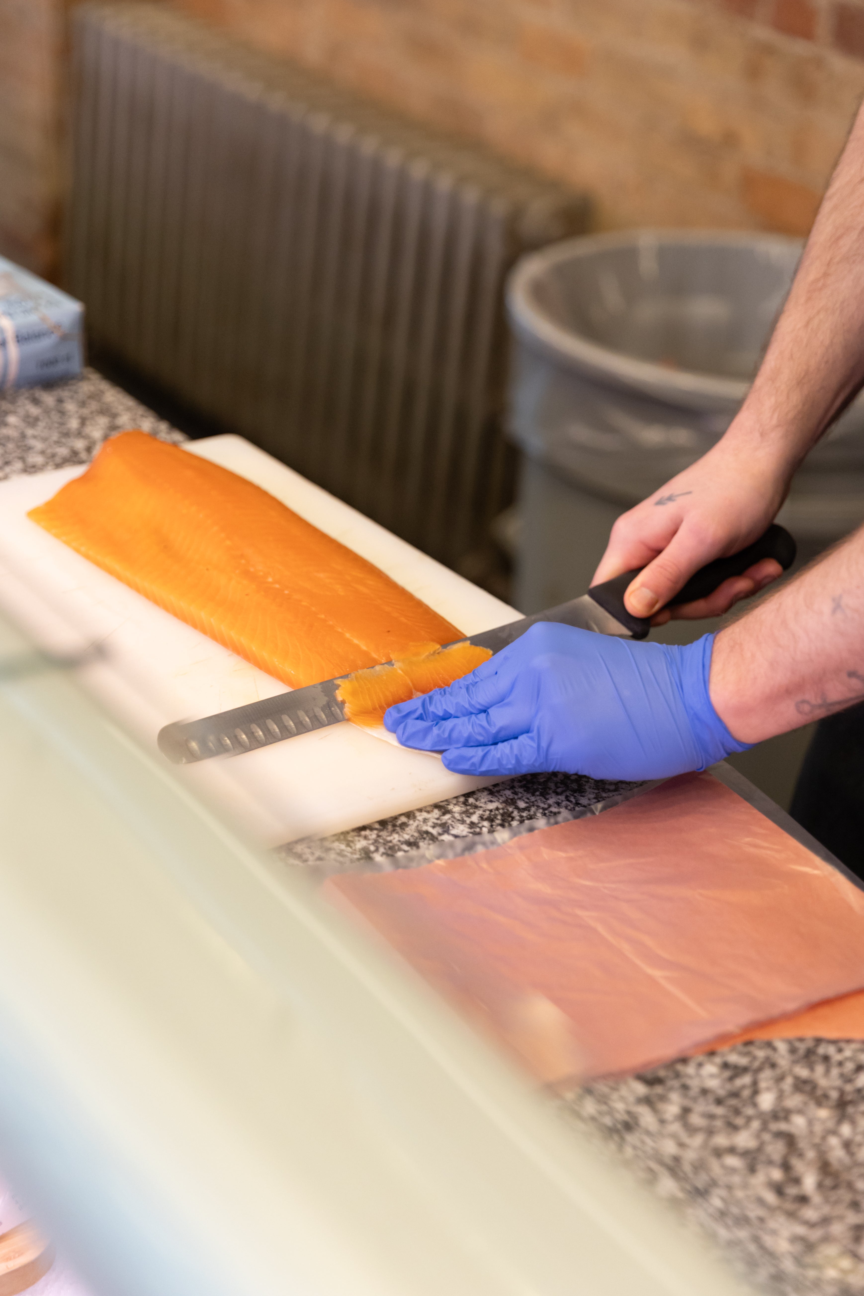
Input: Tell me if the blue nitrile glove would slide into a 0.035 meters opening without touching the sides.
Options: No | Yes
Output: No
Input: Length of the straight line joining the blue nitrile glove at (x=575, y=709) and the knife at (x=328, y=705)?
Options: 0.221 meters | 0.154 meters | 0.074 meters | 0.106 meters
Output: 0.154 meters
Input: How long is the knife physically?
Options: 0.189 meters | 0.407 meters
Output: 0.407 meters
